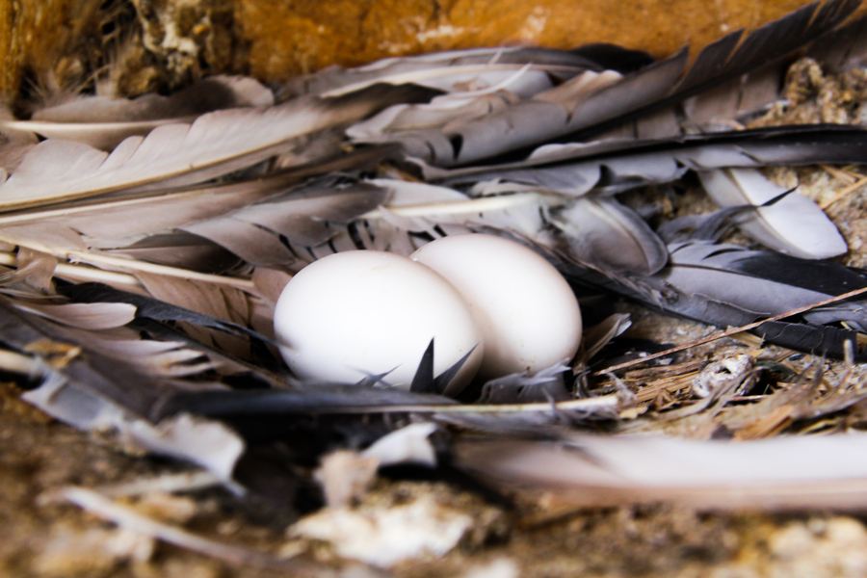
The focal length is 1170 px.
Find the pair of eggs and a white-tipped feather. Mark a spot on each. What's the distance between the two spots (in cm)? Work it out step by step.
Pair of eggs: pixel (425, 309), depth ≈ 20.7 cm
White-tipped feather: pixel (779, 217), depth ≈ 25.2 cm
Offset across the image ≈ 7.8 cm
Depth offset = 25.2 - 20.7 = 4.5 cm
Total distance = √(offset across the image² + depth offset²) = √(7.8² + 4.5²) = 9.0 cm
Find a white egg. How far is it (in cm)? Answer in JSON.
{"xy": [374, 320], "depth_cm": 20.5}
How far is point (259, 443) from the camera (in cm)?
17.1
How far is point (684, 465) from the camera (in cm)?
16.9
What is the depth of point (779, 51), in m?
0.26
